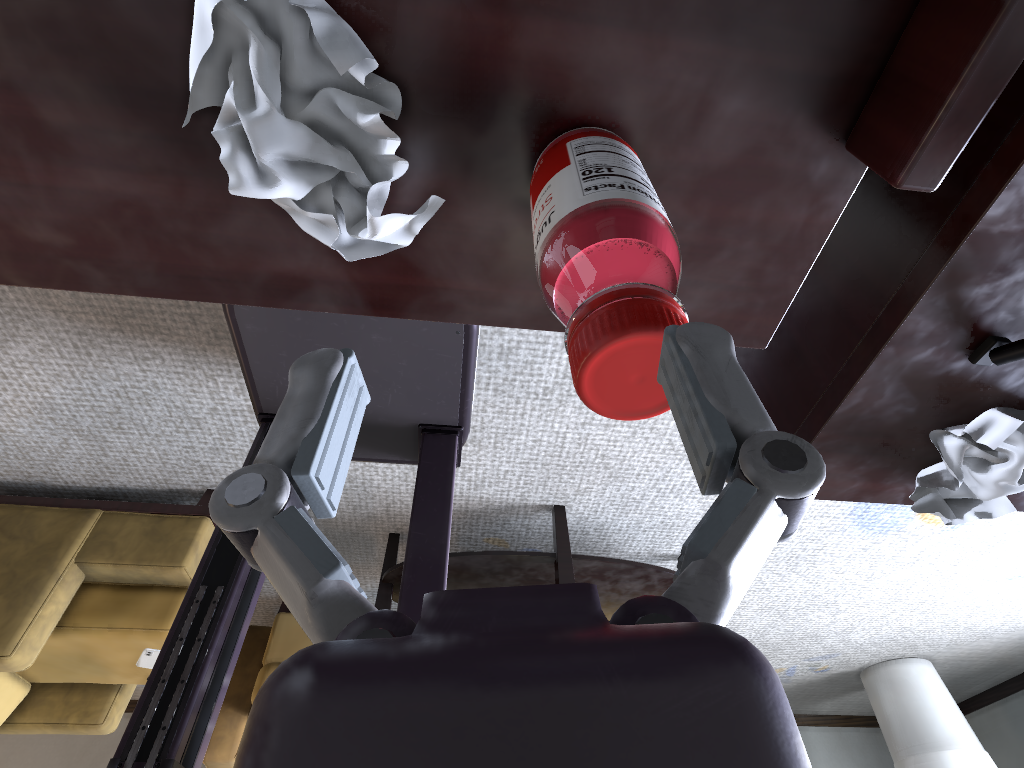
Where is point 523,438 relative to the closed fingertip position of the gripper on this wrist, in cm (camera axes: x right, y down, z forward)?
(3.6, 17.3, 153.7)

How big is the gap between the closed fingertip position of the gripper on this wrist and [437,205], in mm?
164

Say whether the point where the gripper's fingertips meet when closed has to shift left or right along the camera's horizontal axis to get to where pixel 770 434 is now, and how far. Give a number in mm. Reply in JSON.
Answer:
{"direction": "right", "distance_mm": 44}

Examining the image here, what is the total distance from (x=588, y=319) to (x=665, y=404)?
38mm

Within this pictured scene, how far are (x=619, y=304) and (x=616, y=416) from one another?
0.124 feet

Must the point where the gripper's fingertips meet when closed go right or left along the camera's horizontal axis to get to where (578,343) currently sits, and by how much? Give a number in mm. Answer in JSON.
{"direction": "right", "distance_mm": 21}

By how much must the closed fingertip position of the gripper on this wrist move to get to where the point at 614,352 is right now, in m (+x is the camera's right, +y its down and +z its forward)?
(0.031, -0.005, 0.039)

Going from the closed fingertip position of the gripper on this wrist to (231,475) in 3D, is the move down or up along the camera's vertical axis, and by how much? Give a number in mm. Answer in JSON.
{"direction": "down", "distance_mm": 20}

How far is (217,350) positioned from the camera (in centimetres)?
140.3

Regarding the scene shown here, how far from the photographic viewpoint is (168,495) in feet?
6.024

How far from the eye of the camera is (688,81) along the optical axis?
0.246 metres

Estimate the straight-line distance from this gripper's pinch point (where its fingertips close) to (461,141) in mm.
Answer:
185

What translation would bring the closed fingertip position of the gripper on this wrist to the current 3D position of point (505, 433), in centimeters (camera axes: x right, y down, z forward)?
(-1.9, 15.6, 152.0)

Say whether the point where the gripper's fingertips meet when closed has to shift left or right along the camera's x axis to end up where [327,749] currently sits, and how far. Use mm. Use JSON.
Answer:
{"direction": "left", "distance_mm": 17}

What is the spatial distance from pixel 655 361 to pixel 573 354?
0.99 inches

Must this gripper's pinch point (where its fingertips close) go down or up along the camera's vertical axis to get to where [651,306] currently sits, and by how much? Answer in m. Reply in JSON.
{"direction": "up", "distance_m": 0.019}

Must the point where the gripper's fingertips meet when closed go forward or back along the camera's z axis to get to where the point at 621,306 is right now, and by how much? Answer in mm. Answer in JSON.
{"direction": "forward", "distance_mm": 42}

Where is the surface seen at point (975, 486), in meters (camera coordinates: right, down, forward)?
(0.422, 0.093, 0.489)

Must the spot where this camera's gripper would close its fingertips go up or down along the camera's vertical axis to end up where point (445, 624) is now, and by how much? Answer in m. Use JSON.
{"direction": "down", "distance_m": 0.032}

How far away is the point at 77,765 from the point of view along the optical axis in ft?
9.872
